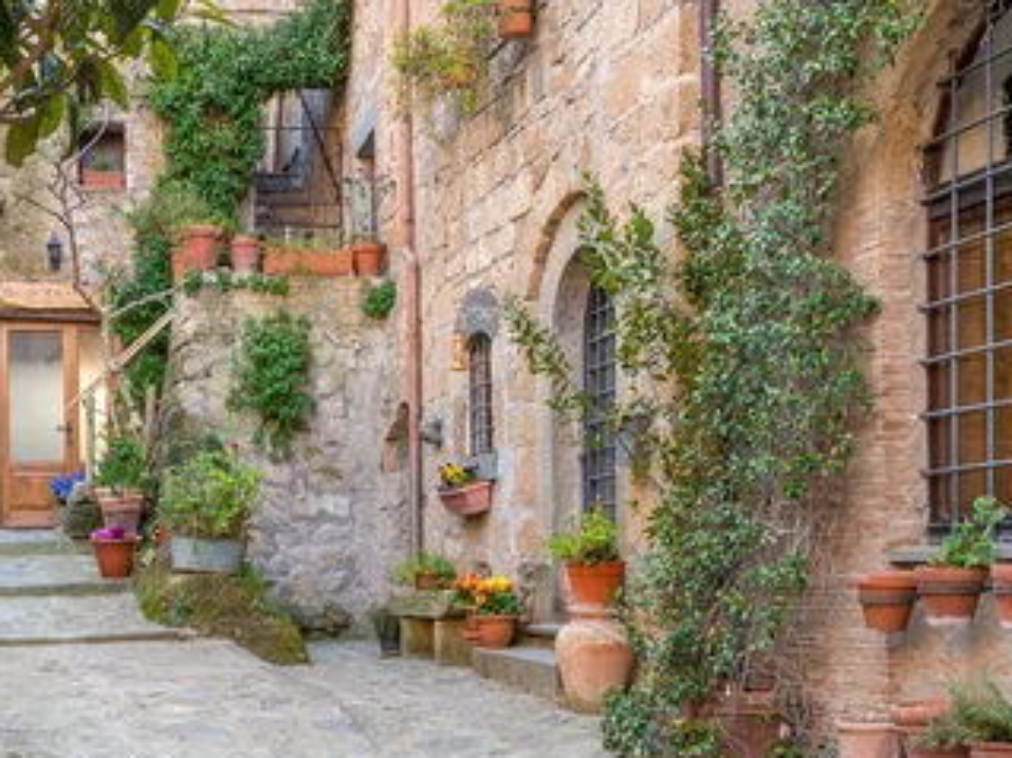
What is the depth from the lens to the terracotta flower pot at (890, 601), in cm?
568.4
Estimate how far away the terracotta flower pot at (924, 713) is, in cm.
544.5
